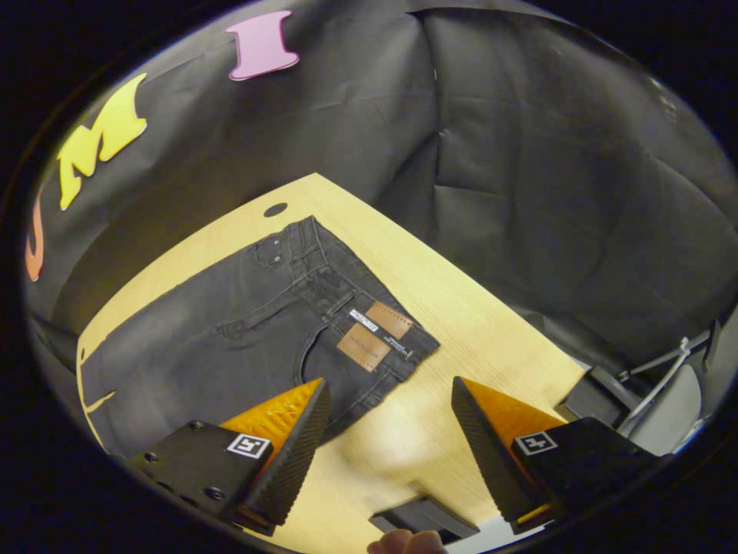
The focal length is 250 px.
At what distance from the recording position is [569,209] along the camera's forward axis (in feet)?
1.748

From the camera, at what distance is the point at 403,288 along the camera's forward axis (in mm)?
263

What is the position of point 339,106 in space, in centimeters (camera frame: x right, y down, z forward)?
(-8.2, -46.2, 45.9)

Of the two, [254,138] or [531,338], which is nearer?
[531,338]

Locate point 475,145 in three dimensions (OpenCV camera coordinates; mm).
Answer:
(309, -455, 597)

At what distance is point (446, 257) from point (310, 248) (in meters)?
0.784

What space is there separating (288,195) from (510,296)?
965mm

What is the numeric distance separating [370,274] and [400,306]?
0.193ft

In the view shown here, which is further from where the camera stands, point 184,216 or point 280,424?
point 184,216

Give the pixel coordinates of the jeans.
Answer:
(234, 338)

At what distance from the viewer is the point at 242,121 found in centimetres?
37.7

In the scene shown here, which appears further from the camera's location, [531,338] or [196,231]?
[196,231]

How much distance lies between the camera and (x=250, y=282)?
310mm

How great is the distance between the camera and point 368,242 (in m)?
0.329

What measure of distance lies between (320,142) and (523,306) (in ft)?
3.465

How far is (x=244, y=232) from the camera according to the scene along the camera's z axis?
17.11 inches

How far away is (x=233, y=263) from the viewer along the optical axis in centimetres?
35.3

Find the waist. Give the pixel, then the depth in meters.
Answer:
(357,308), 0.240 meters

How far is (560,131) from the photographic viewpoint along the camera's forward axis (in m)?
0.388
